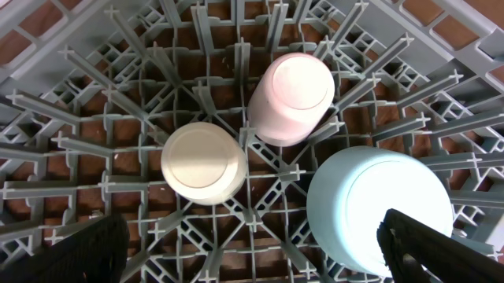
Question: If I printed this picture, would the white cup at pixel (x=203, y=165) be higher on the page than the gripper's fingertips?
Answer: Yes.

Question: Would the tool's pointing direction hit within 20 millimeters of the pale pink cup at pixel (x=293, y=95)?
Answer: no

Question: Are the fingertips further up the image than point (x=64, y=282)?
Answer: Yes.

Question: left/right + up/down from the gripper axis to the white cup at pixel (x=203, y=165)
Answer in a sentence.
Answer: To line the gripper up with the white cup at pixel (x=203, y=165) in its own frame, it should move 34 millimeters left and 24 millimeters down.

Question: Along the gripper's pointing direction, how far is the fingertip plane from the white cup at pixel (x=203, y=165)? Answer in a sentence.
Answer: The fingertips would draw level with the white cup at pixel (x=203, y=165) after a forward move of 91 millimeters.

